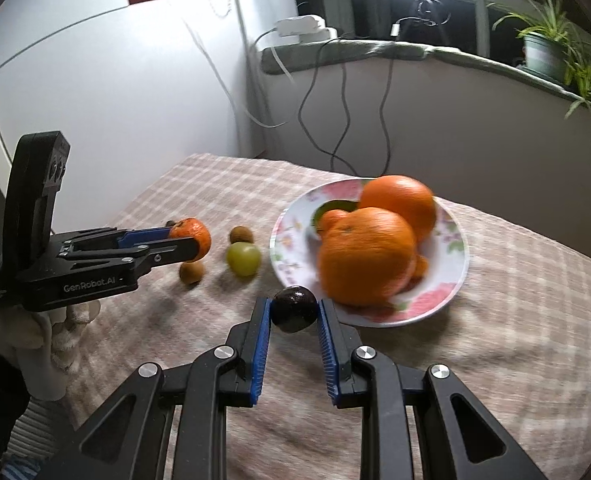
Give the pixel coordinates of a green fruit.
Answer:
(243,259)

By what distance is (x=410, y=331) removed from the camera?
0.172m

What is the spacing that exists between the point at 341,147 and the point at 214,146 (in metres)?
0.322

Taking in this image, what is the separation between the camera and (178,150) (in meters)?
0.493

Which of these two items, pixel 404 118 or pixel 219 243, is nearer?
pixel 219 243

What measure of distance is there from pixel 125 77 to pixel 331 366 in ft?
1.787

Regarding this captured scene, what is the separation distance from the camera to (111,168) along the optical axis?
1.211 feet

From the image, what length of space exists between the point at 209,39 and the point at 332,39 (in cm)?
29.3

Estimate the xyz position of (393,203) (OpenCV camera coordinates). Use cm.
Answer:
(8.1, -3.0, 19.3)

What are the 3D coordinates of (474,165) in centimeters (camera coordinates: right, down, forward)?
(41.0, -17.0, 44.4)

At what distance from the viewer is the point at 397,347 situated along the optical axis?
0.540 ft

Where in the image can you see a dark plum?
(294, 315)

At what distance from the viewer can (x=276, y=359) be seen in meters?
0.173

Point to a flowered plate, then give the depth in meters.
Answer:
(449, 269), 0.177 meters

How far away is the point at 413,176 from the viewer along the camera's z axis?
1.840ft

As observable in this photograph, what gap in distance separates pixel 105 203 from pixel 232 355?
471 millimetres

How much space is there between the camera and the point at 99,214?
37.0 centimetres

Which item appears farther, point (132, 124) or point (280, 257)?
point (132, 124)

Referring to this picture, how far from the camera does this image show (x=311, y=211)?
25.7 cm

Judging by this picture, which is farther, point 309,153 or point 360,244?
point 309,153
